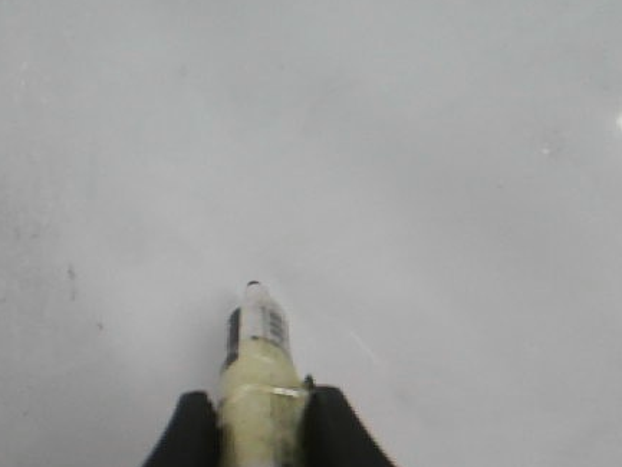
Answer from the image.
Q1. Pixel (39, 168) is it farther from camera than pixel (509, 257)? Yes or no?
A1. yes

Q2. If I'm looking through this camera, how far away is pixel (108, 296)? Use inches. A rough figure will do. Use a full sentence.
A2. The range from the camera to pixel (108, 296) is 9 inches.

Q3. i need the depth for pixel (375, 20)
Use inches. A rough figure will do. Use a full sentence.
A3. From where the picture was taken, pixel (375, 20) is about 9 inches away.

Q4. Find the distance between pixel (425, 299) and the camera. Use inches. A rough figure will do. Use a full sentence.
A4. Looking through the camera, pixel (425, 299) is about 8 inches away.

